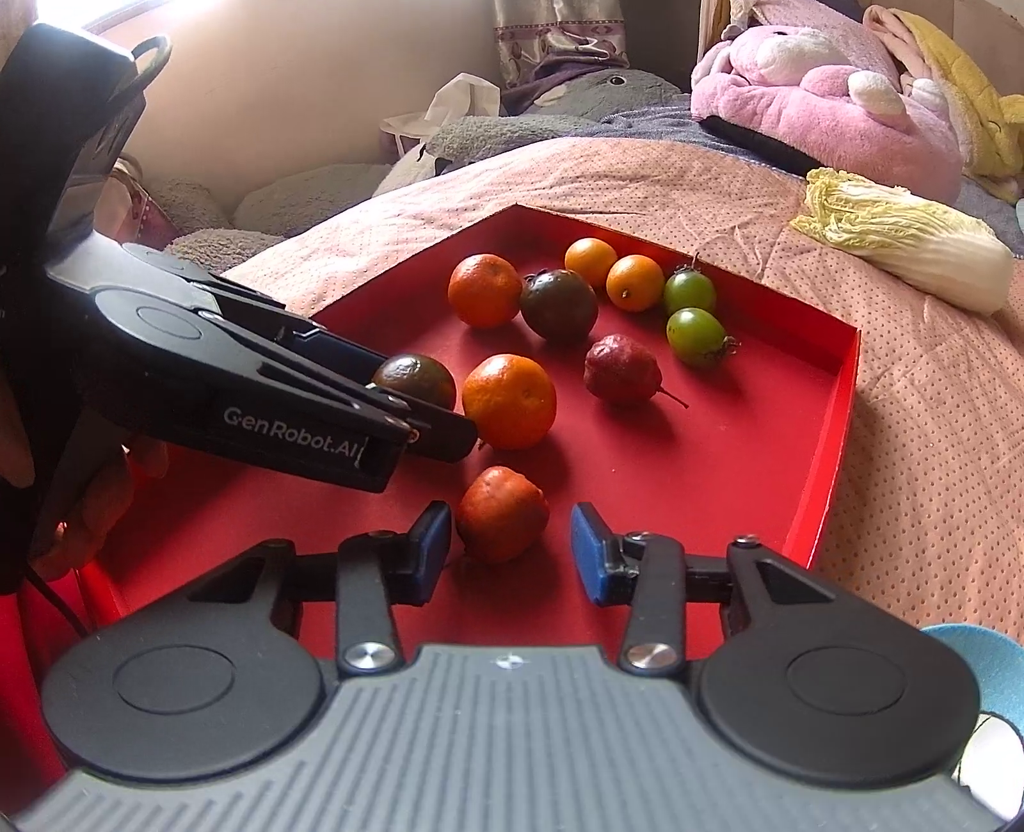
From the lens, the small red-orange fruit at 502,512 is about 13 centimetres away.
